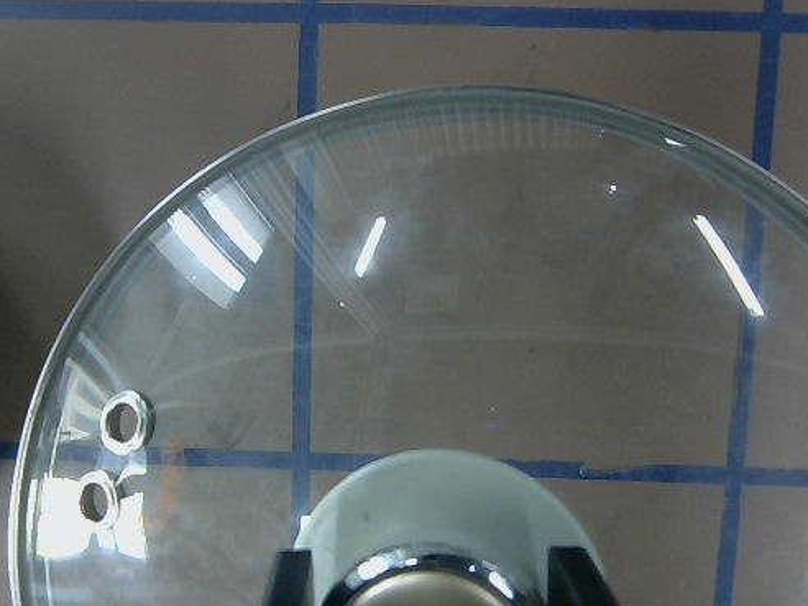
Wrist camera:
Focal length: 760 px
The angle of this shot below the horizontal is 83°.
